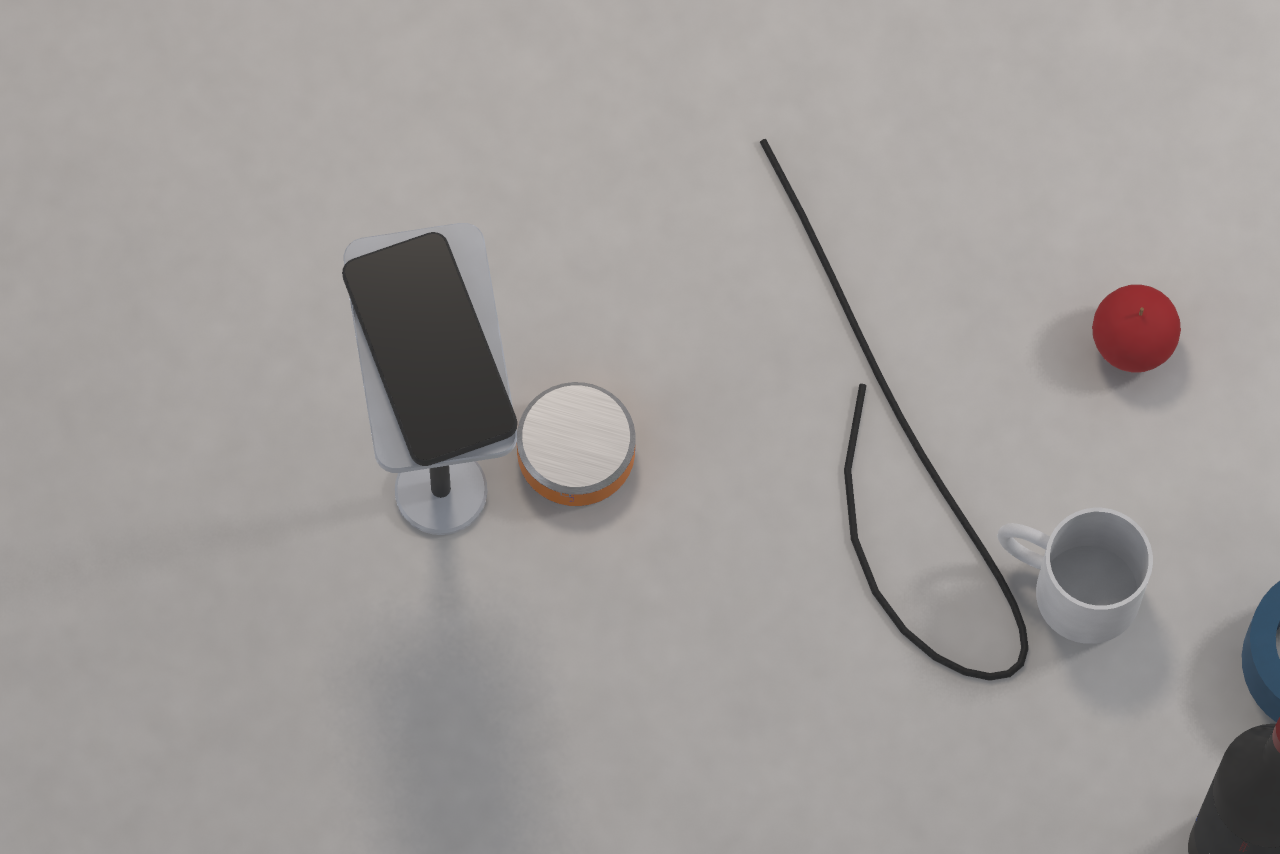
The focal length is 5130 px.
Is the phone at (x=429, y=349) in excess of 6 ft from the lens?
Yes

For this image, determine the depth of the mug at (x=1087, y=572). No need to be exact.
About 12 ft

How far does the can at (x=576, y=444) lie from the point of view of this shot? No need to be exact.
About 12 ft

